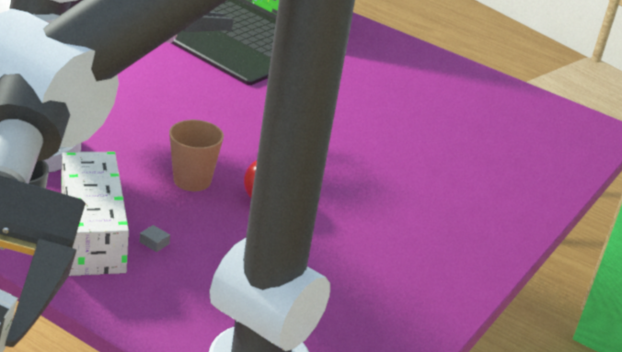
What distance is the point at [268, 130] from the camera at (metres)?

Roughly 1.08 m.

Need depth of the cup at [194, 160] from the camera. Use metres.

Roughly 1.56 m.

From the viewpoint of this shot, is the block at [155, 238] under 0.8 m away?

No.

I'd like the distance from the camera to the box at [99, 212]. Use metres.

Roughly 1.40 m.

